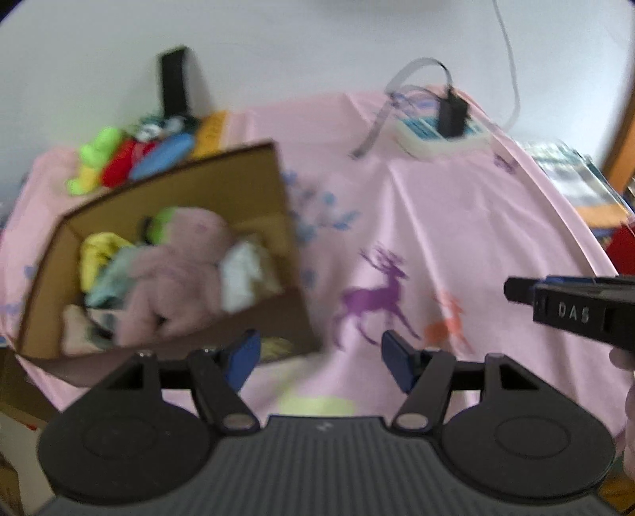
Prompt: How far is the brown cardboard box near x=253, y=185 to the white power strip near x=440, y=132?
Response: 12.2 inches

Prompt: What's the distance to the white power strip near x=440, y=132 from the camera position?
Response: 16.7 inches

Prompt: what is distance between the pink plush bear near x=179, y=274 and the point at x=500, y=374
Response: 9.7 inches

